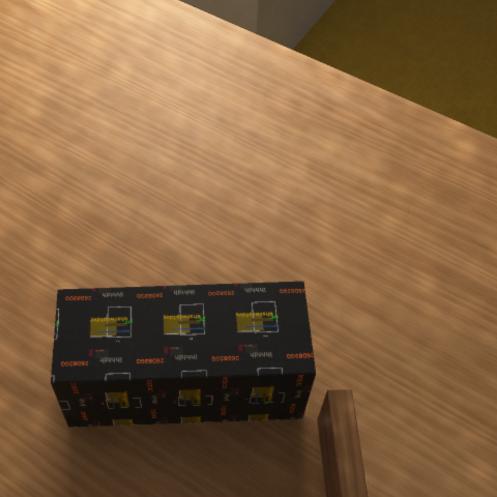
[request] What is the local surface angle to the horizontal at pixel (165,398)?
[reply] about 90°
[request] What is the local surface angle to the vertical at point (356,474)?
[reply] about 90°
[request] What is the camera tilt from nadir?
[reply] about 34°
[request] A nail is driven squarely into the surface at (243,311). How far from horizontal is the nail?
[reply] about 90°
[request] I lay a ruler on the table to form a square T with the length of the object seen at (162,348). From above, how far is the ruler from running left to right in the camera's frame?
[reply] about 81°
